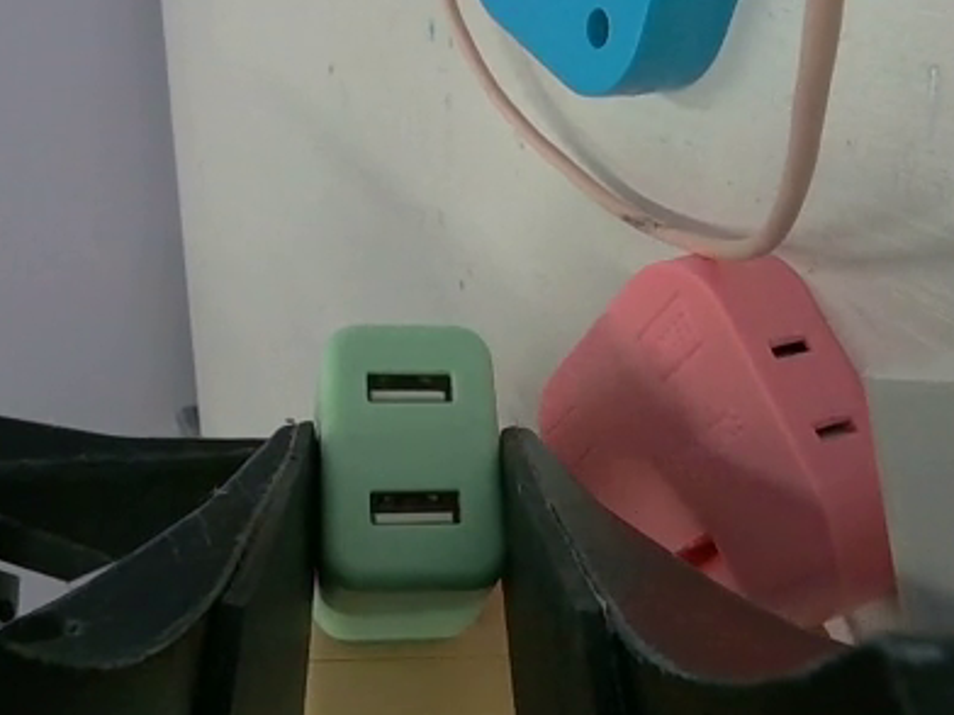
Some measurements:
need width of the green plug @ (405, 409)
2.4 centimeters
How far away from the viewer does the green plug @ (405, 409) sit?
13.6 centimeters
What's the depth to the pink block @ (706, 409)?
13.7 centimeters
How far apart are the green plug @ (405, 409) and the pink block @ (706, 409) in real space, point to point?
4.3 centimeters
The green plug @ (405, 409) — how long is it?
4.8 centimeters
